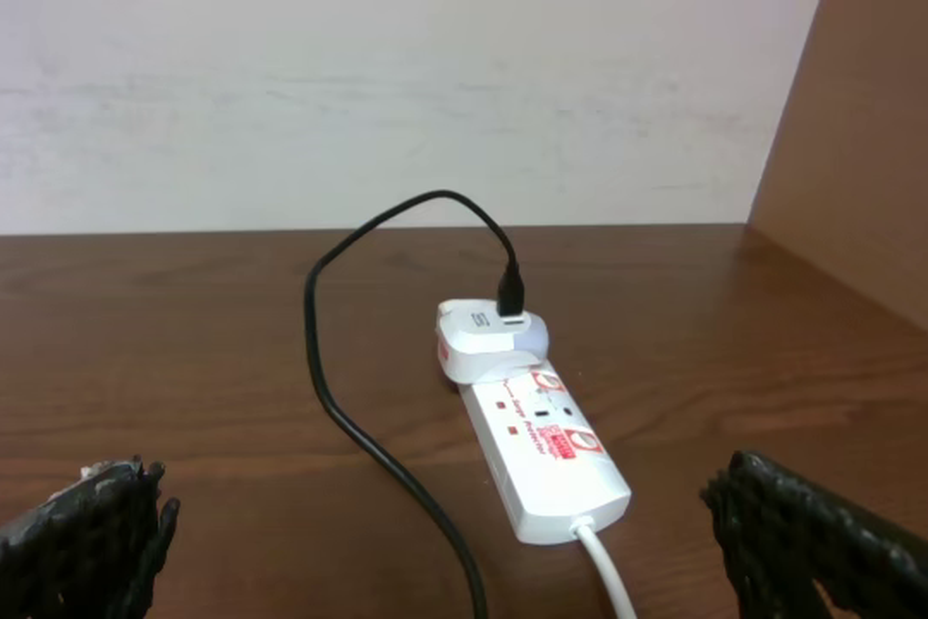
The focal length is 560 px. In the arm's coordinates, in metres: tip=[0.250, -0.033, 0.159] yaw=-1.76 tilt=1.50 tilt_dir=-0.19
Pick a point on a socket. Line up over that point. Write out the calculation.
Socket: pixel (543, 439)
Where the gripper would land: below the image
Error right in the image: about 0.070 m
Error up in the image: about 0.176 m
Image right, in the arm's axes = (cos(yaw), sin(yaw)) = (cos(-1.76), sin(-1.76)) = (-0.188, -0.982)
Image up, in the arm's axes = (-sin(yaw), cos(yaw)) = (0.982, -0.188)
Move = error right * image right + error up * image up = 0.070 * (-0.188, -0.982) + 0.176 * (0.982, -0.188) = (0.160, -0.102) m
New position = tip + move = (0.250, -0.033) + (0.160, -0.102) = (0.410, -0.135) m
Distance to move = sqrt(0.160^2 + (-0.102)^2) = 0.190 m
Lined up to begin with (within 0.02 m)? 0.190 >= 0.02, so no
